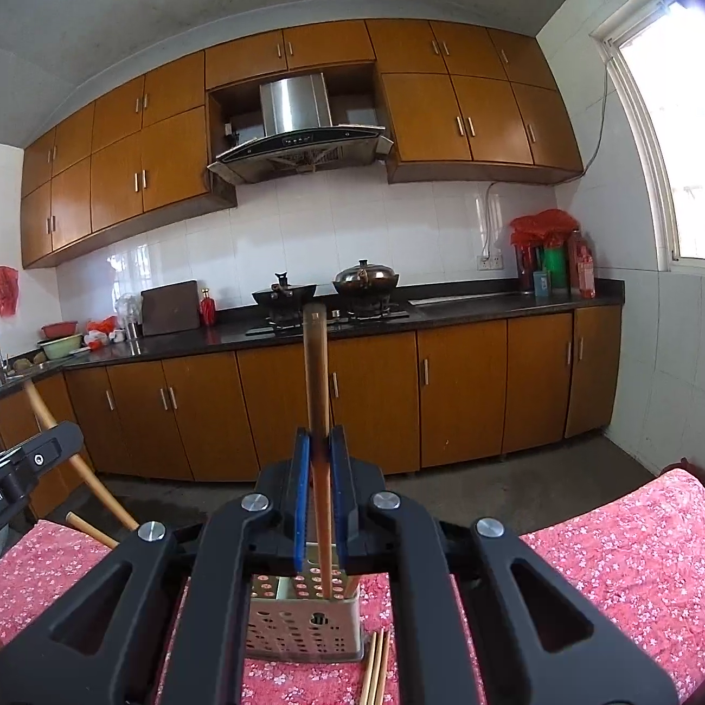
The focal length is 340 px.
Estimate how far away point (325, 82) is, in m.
1.337
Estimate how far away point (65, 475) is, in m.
1.408
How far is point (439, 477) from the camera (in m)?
1.467
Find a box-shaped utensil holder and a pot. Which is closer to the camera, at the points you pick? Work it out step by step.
Box-shaped utensil holder: pixel (292, 625), depth ≈ 20.9 cm
Pot: pixel (364, 280), depth ≈ 148.0 cm
Compare the depths: 20.9 < 148.0
Closer: box-shaped utensil holder
